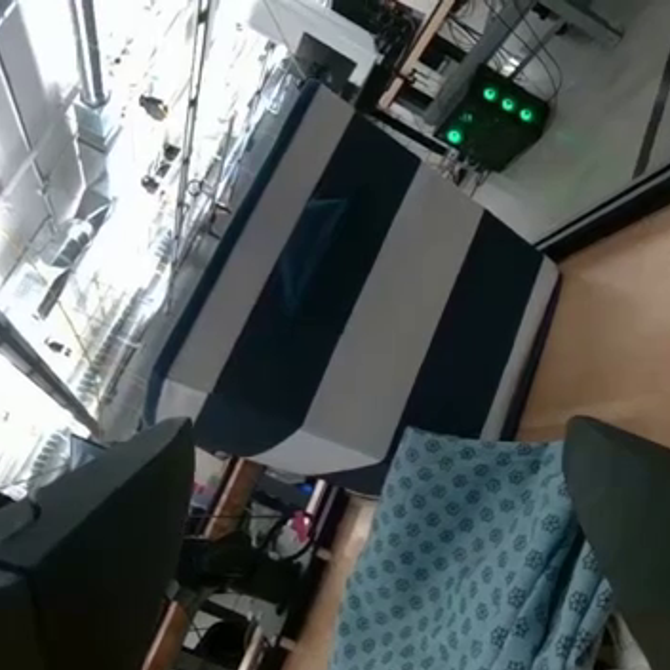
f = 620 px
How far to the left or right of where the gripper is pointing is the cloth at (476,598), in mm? Right: 73 mm
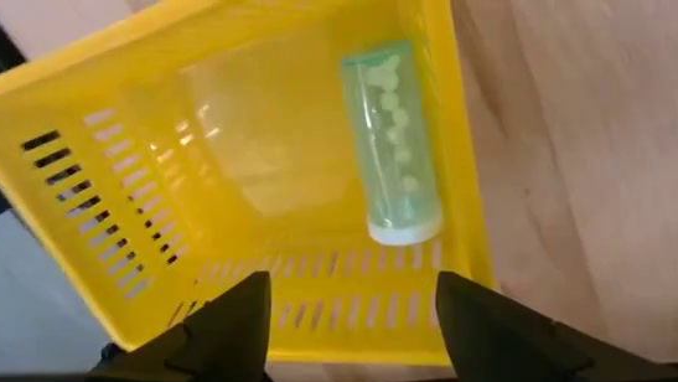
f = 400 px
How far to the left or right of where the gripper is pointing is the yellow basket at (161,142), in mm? Left: 80 mm
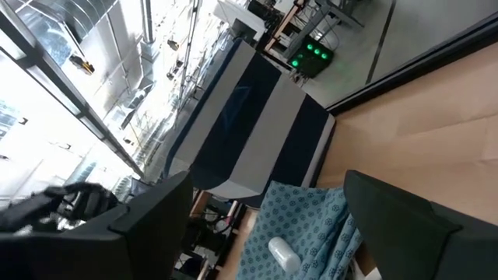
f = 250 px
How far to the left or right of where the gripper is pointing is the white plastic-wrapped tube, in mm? Right: 42 mm
